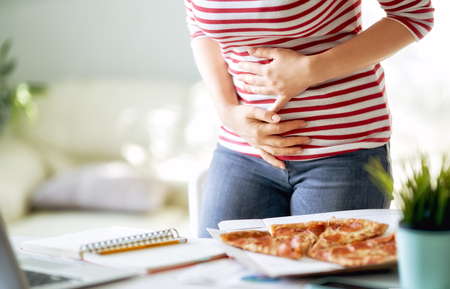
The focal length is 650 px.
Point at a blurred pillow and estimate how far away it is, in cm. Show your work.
Pixel: (102, 189)
Edge pixels: (33, 193), (167, 189)
Size in the image = √((167 − 33)² + (193 − 189)²) = 134 px
Physical size ≈ 54.9 cm
Depth = focal length × physical size / size in the image = 650 × 54.9 / 134 = 266.3 cm
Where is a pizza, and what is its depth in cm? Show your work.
Pixel: (322, 241)
Edge pixels: (219, 235), (394, 243)
Size in the image = √((394 − 219)² + (243 − 235)²) = 175 px
Physical size ≈ 26.1 cm
Depth = focal length × physical size / size in the image = 650 × 26.1 / 175 = 96.9 cm
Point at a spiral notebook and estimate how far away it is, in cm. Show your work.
Pixel: (126, 246)
Edge pixels: (21, 244), (223, 251)
Size in the image = √((223 − 21)² + (251 − 244)²) = 202 px
Physical size ≈ 31.0 cm
Depth = focal length × physical size / size in the image = 650 × 31.0 / 202 = 99.8 cm
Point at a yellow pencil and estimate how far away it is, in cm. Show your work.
Pixel: (142, 246)
Edge pixels: (98, 253), (186, 239)
Size in the image = √((186 − 98)² + (253 − 239)²) = 89 px
Physical size ≈ 13.7 cm
Depth = focal length × physical size / size in the image = 650 × 13.7 / 89 = 100.1 cm
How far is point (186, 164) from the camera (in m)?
2.730
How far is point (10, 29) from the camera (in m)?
3.215
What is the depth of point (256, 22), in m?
1.219
